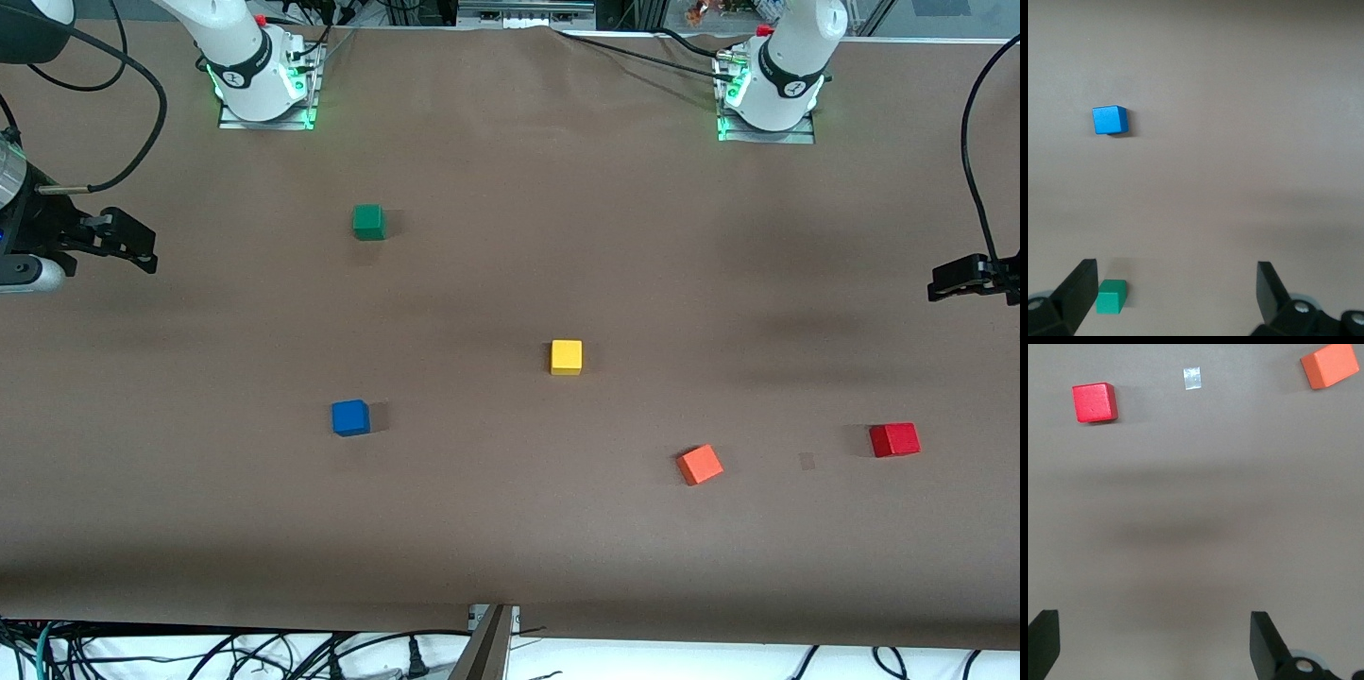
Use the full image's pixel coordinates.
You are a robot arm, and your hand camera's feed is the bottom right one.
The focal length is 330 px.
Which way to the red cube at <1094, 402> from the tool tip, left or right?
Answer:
Left, no doubt.
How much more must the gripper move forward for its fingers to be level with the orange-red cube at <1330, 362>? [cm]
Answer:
Approximately 29.3cm.
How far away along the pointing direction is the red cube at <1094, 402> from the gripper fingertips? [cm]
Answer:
Something like 29.8cm.
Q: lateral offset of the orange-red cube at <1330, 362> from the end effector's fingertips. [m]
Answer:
Just about 0.218m to the right.
